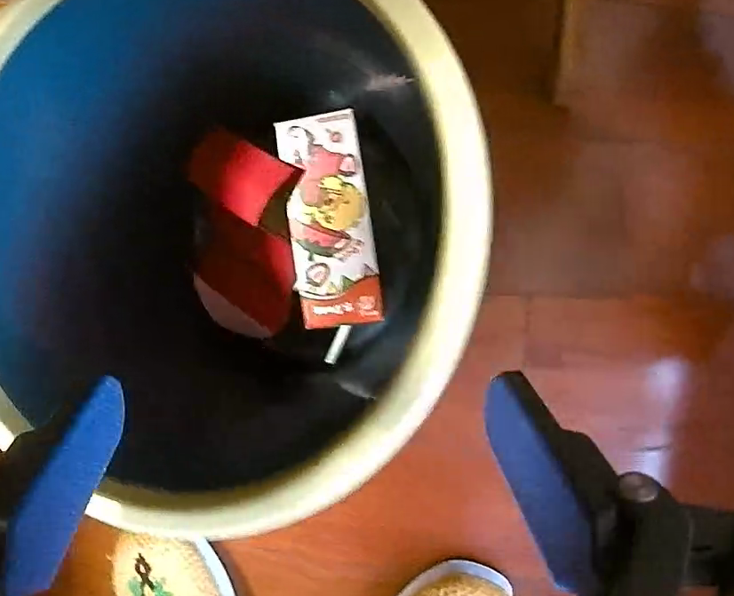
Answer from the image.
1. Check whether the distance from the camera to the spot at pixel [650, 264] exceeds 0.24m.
yes
